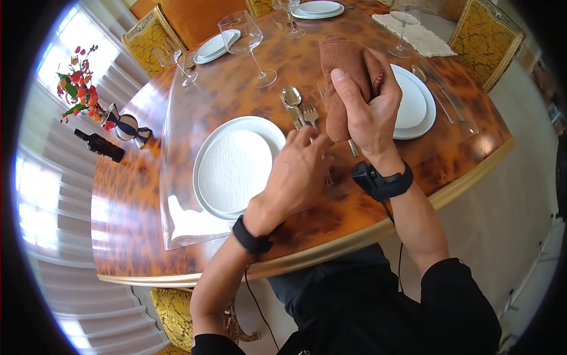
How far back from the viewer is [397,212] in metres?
0.26

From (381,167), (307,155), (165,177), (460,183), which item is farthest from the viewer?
(165,177)

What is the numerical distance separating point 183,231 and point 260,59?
0.55 metres

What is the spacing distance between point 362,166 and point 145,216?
0.61 m

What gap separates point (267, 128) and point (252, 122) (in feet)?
0.14

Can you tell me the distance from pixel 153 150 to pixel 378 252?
0.82 meters

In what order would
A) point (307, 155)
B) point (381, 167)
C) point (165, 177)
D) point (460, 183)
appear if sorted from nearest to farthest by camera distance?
point (381, 167) < point (307, 155) < point (460, 183) < point (165, 177)

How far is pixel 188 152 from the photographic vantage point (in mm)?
432

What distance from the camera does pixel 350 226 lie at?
30.8 cm

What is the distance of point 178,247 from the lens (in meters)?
0.36

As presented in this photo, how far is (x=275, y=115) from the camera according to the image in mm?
405

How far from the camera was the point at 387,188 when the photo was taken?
0.23 metres

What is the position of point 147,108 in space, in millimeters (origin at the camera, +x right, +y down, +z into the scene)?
(-2146, -997, 1872)

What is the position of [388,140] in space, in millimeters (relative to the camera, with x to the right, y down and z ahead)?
(112, -43, 191)

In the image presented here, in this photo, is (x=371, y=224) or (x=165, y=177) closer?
(x=371, y=224)

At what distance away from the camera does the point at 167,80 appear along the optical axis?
24.87 inches

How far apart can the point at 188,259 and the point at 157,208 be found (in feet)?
0.62

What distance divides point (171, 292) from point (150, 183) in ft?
2.08

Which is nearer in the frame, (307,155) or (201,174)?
(307,155)

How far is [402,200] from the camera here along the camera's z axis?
9.48 inches

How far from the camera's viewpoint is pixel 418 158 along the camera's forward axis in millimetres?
306

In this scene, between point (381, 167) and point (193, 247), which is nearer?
point (381, 167)

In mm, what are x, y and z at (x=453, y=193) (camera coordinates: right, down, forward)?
(347, 35, 279)
